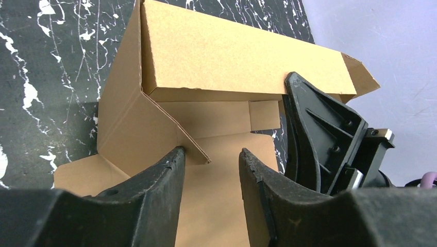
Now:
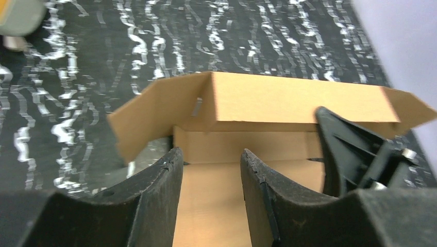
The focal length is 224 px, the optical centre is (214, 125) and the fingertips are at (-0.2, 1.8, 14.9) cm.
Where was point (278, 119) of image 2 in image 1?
[243, 87]
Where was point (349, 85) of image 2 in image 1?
[313, 46]
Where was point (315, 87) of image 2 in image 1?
[282, 44]
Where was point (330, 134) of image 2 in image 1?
[302, 108]
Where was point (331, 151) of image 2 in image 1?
[304, 130]
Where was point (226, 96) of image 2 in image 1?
[169, 45]
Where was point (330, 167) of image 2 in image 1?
[297, 149]
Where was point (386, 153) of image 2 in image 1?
[361, 133]
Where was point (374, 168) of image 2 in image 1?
[350, 151]
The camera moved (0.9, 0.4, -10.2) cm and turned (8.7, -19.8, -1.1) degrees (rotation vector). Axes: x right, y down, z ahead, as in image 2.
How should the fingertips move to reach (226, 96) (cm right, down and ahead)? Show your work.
In image 1: (169, 45)
Lens distortion: small
Corrected for the turn = (169, 45) rotated by (-8.7, 19.8, 1.1) degrees = (249, 82)
Disparity in x = 249 - 226 = 23 px
Pixels from centre = 249 - 214 = 35 px
Depth = (focal length * move right - pixels from centre * move ahead) / disparity = (224 * 0.9 - 35 * (-10.2)) / 23 = (201.6 - (-357)) / 23 = 558.6 / 23 = 24.3 cm
Right of the camera = (x - centre x) * depth / focal length = (226 - 214) * 24.3 / 224 = 1.3 cm
Down from the camera = (y - centre y) * depth / focal length = (96 - 125) * 24.3 / 224 = -3.1 cm
Offset = (right, down, depth) - fingertips = (1.3, -3.1, 24.3) - (-0.2, 1.8, 14.9) = (1.5, -4.9, 9.4) cm
Between the fingers? no
